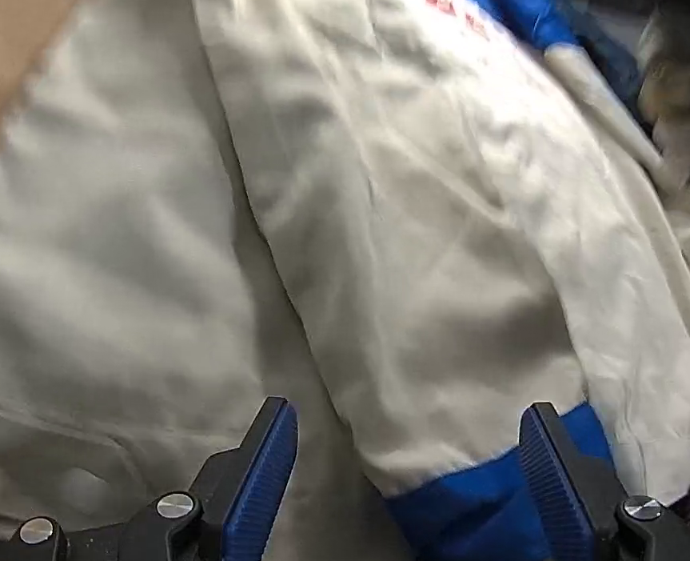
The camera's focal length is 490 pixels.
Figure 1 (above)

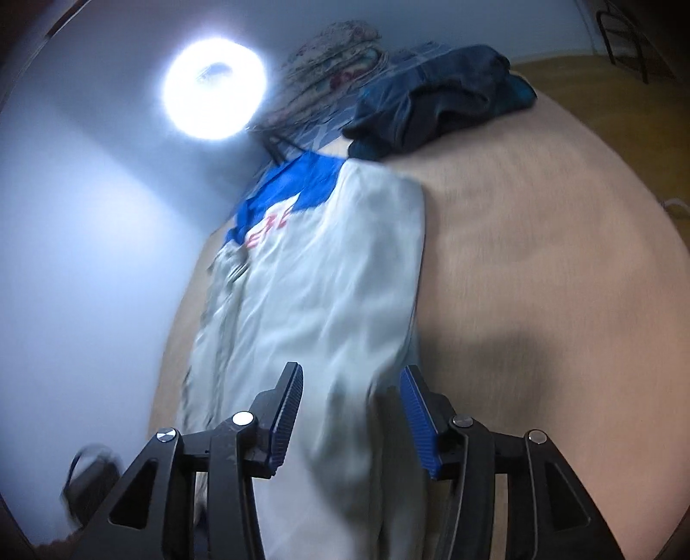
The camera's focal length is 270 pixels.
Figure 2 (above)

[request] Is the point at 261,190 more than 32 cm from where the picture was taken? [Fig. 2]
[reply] Yep
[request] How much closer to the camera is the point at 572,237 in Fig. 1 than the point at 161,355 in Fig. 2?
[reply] 26.8 cm
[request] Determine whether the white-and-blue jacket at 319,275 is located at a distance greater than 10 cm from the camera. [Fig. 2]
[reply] Yep
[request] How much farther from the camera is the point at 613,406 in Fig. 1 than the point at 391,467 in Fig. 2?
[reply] 11.0 cm
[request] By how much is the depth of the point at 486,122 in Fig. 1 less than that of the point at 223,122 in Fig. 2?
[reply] 20.5 cm
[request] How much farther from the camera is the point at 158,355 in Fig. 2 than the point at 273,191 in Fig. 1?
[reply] 39.3 cm
